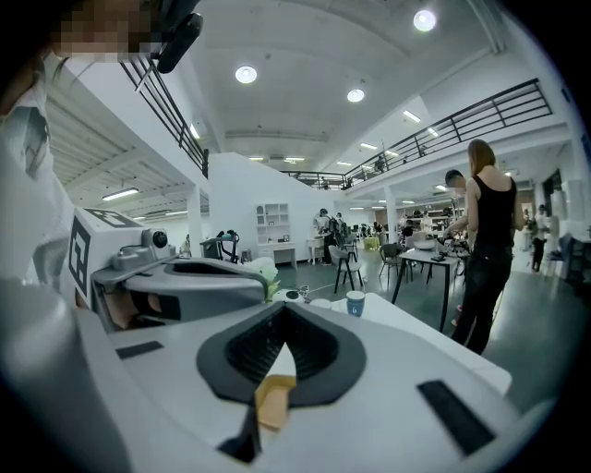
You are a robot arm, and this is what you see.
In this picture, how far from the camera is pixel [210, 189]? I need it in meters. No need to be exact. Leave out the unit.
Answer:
3.37
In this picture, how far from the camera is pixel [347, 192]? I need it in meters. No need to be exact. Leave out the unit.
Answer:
5.39
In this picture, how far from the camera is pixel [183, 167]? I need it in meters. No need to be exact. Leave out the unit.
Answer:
2.07
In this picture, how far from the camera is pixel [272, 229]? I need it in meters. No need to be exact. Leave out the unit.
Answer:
3.85
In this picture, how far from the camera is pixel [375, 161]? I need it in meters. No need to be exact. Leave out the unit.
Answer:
4.32
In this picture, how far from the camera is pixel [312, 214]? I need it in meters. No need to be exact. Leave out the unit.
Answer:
4.22
